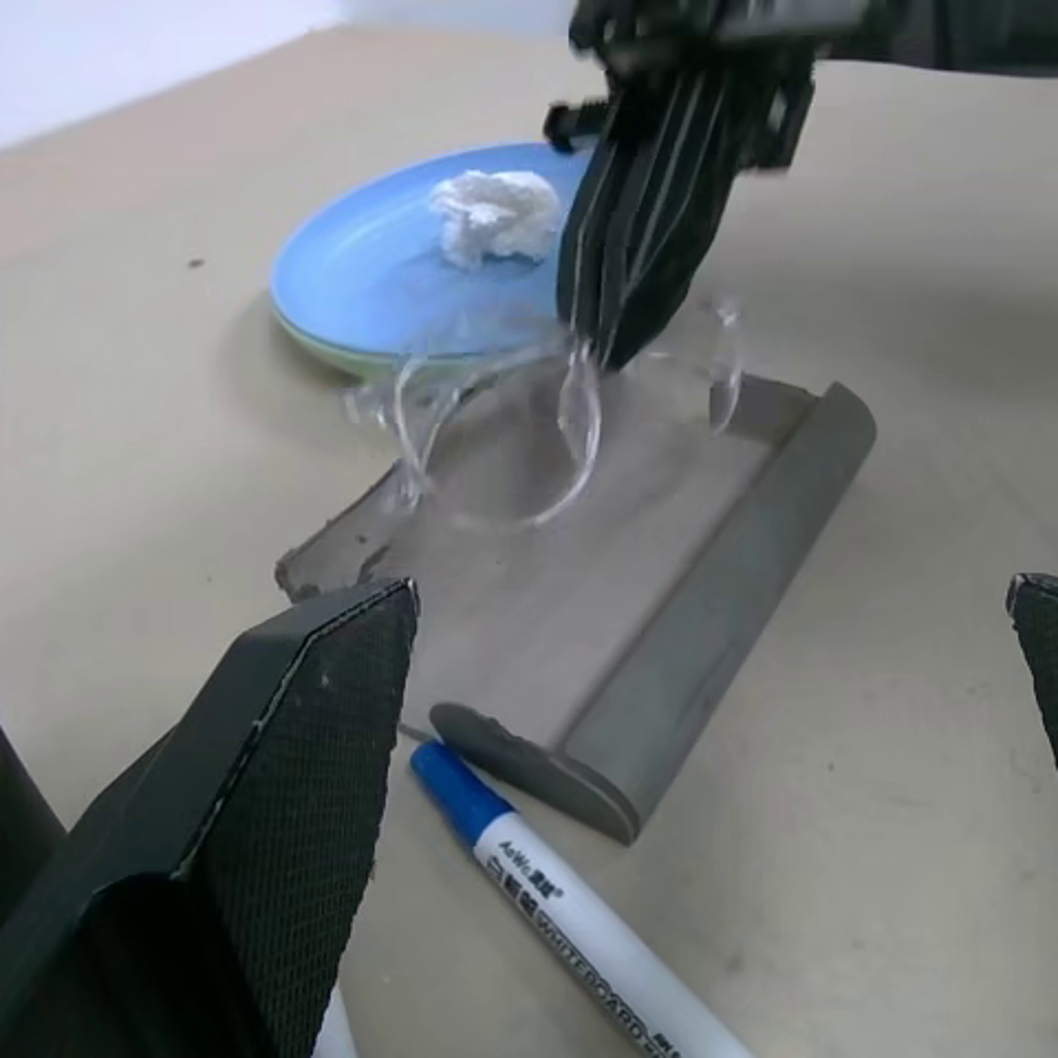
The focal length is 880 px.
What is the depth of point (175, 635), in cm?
26.6
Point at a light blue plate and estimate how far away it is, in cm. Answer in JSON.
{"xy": [386, 254], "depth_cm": 42.7}
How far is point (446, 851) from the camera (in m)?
0.206
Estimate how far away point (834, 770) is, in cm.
21.2
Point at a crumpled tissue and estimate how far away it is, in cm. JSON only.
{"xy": [492, 214], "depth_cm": 38.5}
